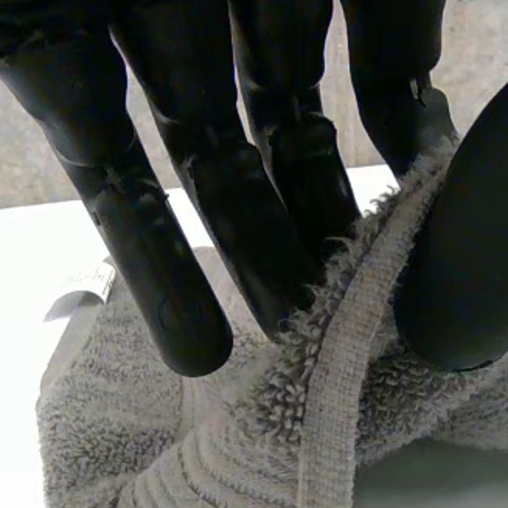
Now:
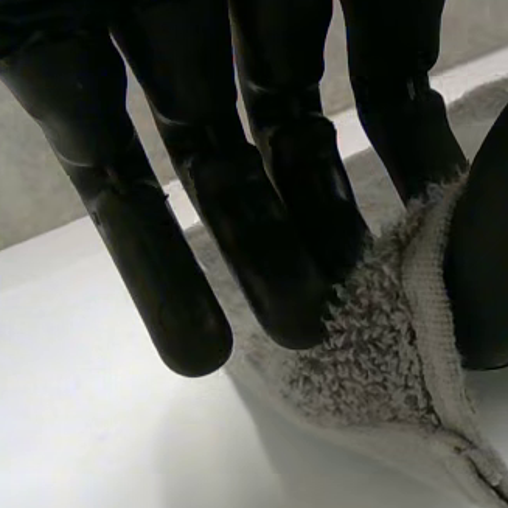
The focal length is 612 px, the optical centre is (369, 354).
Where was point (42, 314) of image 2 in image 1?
out of view
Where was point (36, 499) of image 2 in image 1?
out of view
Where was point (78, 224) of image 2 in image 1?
out of view
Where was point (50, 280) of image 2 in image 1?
out of view
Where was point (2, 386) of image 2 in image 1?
out of view
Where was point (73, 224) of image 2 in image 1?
out of view
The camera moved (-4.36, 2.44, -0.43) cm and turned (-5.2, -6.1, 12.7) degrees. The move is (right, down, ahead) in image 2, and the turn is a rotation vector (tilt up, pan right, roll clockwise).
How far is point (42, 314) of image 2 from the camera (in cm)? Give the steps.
Same point in image 1: out of view, so can't triangulate
Estimated depth ≈ 43.3 cm
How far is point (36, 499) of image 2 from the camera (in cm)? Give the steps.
Same point in image 1: out of view, so can't triangulate
Estimated depth ≈ 25.5 cm
